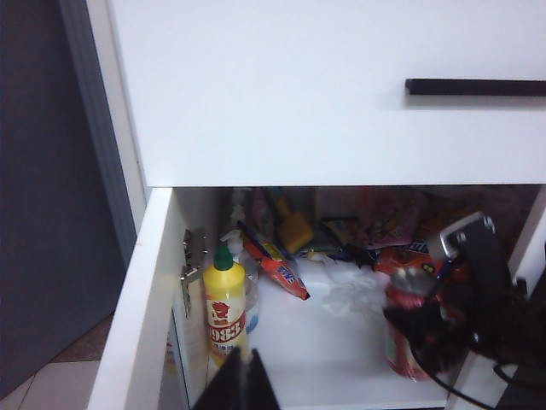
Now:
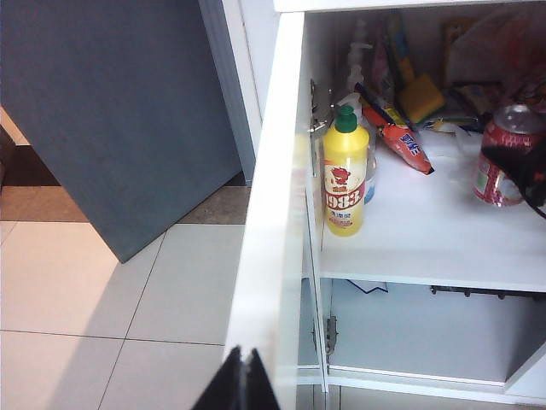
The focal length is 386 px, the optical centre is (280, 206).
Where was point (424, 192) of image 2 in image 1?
[303, 316]
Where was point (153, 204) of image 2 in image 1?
[22, 343]
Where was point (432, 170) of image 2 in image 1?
[309, 295]
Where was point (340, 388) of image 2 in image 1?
out of view
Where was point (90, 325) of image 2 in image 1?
out of view
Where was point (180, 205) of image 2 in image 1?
[56, 341]
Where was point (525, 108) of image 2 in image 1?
moved
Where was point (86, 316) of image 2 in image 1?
out of view
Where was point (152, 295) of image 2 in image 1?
out of view
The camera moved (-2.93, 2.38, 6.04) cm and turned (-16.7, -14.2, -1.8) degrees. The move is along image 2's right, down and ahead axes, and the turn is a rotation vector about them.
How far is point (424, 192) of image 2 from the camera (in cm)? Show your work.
In image 1: (303, 316)
Lens distortion: small
With the camera's turn undone = (303, 316) rotated by (16.7, 14.2, 1.8) degrees = (398, 205)
Parallax in x = 398 - 424 = -26 px
Pixels from centre = 398 - 280 = 118 px
Depth = (focal length * move right - pixels from centre * move ahead) / parallax = (386 * (-2.93) - 118 * 6.04) / (-26) = (-1130.98 - 712.72) / (-26) = -1843.7 / (-26) = 70.9 cm
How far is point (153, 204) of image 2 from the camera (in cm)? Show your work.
In image 1: (22, 343)
Lens distortion: small
With the camera's turn undone = (22, 343) rotated by (16.7, 14.2, 1.8) degrees = (150, 211)
Parallax in y = 211 - 204 = 7 px, too small to triangulate
Depth by eye ≈ 137.4 cm
